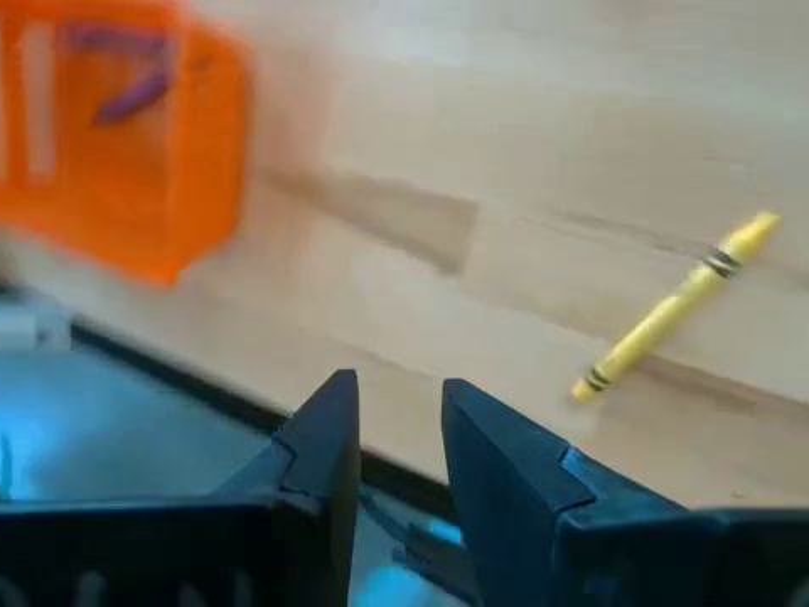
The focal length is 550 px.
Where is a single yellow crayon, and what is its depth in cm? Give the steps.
Position in the image: (676, 307)
Opposite edges: (580, 401), (774, 213)
Size in the image = sqrt((774 - 580)^2 + (401 - 213)^2) = 270 px
Physical size: about 9.5 cm
Depth = focal length * physical size / size in the image = 550 * 9.5 / 270 = 19.4 cm
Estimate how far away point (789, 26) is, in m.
0.164
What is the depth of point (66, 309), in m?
0.354
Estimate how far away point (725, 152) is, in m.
0.180
